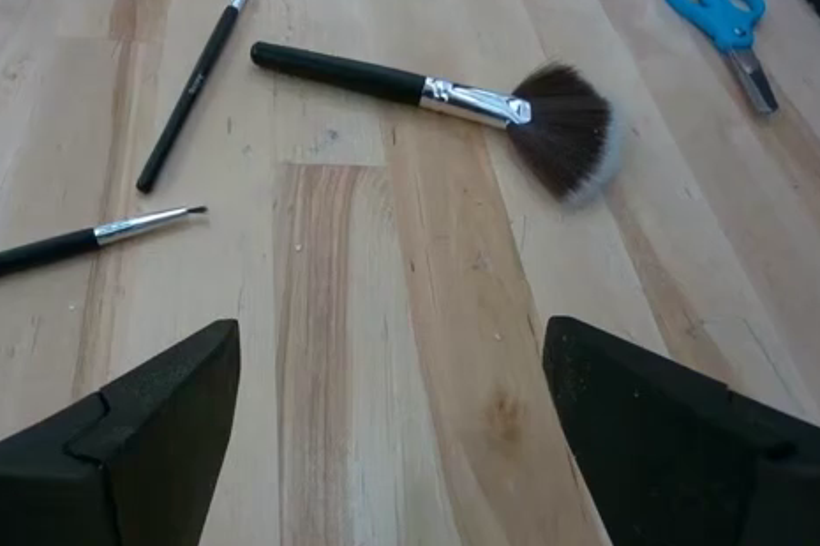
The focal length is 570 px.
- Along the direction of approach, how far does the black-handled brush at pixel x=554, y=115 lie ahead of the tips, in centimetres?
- 13 centimetres
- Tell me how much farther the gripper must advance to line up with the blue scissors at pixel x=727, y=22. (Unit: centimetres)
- 22 centimetres
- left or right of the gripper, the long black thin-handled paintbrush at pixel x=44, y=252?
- left
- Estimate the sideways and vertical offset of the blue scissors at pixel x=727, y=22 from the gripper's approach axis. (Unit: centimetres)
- 19 centimetres right, 6 centimetres up
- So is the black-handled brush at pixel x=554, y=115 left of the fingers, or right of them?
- right
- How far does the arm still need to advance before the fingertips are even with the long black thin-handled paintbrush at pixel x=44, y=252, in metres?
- 0.06 metres
